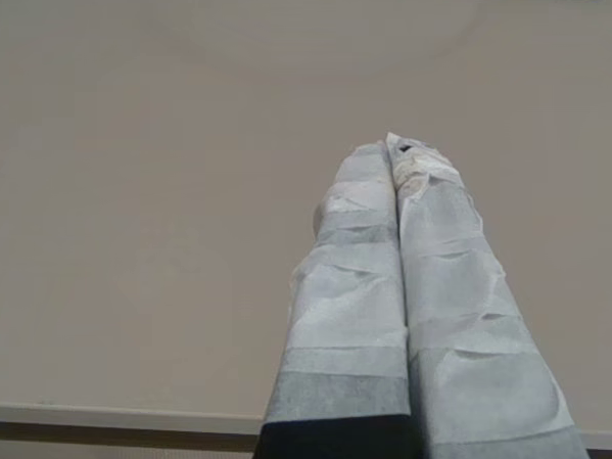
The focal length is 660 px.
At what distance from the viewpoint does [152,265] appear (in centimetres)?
21.8

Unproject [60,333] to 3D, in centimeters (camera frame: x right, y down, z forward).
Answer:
(-7.4, 3.1, 20.4)

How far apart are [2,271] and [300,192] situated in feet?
0.331

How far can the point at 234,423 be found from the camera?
187mm

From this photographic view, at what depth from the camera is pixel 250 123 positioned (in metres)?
0.255

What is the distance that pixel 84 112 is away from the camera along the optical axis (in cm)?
25.9

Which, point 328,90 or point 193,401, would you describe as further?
point 328,90

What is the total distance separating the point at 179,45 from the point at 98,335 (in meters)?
0.136

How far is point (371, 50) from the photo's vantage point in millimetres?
281

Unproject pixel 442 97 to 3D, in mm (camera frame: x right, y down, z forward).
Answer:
(56, -54, 264)

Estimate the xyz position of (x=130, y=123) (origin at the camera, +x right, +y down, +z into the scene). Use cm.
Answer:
(-6.7, -4.1, 25.5)

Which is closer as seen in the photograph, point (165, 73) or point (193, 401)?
point (193, 401)

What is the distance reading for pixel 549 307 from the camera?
0.208m

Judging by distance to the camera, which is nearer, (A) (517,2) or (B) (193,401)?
(B) (193,401)

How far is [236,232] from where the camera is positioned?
0.225 meters

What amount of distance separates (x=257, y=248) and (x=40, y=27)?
155 millimetres

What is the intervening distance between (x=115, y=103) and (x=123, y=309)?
93 millimetres

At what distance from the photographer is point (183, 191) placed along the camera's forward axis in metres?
0.235

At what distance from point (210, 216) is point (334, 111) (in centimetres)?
6.8

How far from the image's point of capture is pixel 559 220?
0.227 metres

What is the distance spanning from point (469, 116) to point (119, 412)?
0.166m
